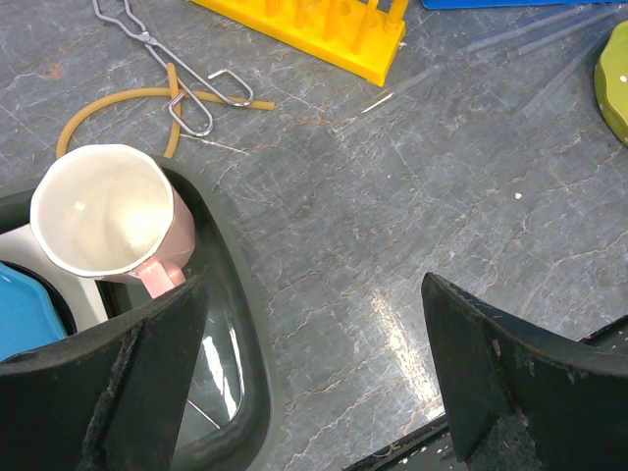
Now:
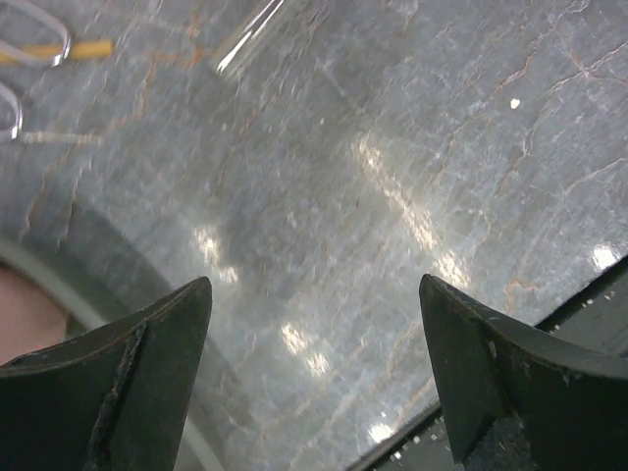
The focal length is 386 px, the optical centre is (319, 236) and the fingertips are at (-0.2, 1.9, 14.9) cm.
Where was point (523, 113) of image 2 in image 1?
[524, 203]
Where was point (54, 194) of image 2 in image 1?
[207, 177]
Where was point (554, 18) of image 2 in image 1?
[544, 152]
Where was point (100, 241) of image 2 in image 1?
[225, 213]
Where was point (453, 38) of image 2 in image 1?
[479, 149]
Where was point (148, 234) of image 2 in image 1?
[257, 218]
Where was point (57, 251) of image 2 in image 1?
[198, 209]
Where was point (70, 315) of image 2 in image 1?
[195, 247]
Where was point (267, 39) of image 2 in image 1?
[364, 123]
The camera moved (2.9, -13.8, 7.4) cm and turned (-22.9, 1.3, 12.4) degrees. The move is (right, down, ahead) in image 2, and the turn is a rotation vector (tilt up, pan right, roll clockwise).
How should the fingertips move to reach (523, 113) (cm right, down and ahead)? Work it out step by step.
In image 1: (524, 203)
Lens distortion: small
Corrected for the turn = (524, 203) rotated by (22.9, -1.3, -12.4) degrees = (511, -17)
Parallax in y = -17 - 113 = -130 px
Pixels from centre = -17 - 236 = -253 px
Depth = (focal length * move down - pixels from centre * move ahead) / parallax = (386 * (-13.8) - (-253) * 7.4) / (-130) = (-5326.8 - (-1872.2)) / (-130) = -3454.6 / (-130) = 26.6 cm
Right of the camera ~ 14.2 cm
Down from the camera ~ -8.6 cm
Offset = (right, down, depth) - fingertips = (14.2, -8.6, 26.6) - (-0.2, 1.9, 14.9) = (14.4, -10.5, 11.7) cm
Between the fingers? no
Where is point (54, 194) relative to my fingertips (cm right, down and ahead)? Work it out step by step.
In image 1: (207, 177)
Lens distortion: small
Corrected for the turn = (207, 177) rotated by (22.9, -1.3, -12.4) degrees = (150, 32)
Parallax in y = 32 - 194 = -162 px
Pixels from centre = 32 - 236 = -204 px
Depth = (focal length * move down - pixels from centre * move ahead) / parallax = (386 * (-13.8) - (-204) * 7.4) / (-162) = (-5326.8 - (-1509.6)) / (-162) = -3817.2 / (-162) = 23.6 cm
Right of the camera ~ -16.4 cm
Down from the camera ~ -2.6 cm
Offset = (right, down, depth) - fingertips = (-16.4, -2.6, 23.6) - (-0.2, 1.9, 14.9) = (-16.2, -4.5, 8.7) cm
Between the fingers? no
